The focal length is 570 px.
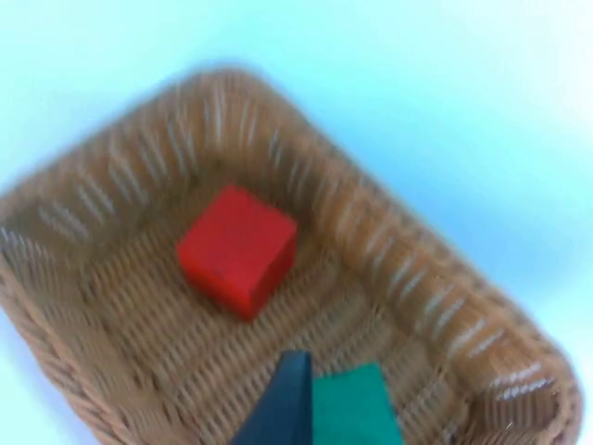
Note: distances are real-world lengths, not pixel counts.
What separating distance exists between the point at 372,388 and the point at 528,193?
20.2 centimetres

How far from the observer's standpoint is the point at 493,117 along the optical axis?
429 millimetres

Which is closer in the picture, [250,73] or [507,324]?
[507,324]

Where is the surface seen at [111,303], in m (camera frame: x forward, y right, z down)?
(0.349, -0.115, 0.043)

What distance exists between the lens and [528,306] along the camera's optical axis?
363mm

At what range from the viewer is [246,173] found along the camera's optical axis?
1.283ft

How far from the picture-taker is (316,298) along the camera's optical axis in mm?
354

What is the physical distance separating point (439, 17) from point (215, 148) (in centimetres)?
22.8

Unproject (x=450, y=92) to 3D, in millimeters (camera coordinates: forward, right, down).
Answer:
(439, 116, -108)

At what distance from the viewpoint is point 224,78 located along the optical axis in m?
0.358

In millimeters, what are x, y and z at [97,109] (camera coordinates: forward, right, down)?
(429, -151, -92)

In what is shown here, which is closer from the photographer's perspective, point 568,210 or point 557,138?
point 568,210

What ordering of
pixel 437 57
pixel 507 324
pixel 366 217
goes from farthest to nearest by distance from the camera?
1. pixel 437 57
2. pixel 366 217
3. pixel 507 324

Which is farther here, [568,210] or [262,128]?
[568,210]

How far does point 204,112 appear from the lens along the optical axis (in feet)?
1.205

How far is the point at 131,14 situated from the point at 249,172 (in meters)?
0.192

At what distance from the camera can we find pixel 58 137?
0.417m

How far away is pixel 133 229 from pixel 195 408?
12.2 cm

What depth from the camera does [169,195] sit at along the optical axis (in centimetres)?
38.0

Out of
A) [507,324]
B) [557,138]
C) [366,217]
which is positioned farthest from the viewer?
[557,138]

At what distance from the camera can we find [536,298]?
36.6cm

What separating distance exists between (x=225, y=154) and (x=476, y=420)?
0.753ft

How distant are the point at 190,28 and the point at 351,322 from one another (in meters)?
0.278
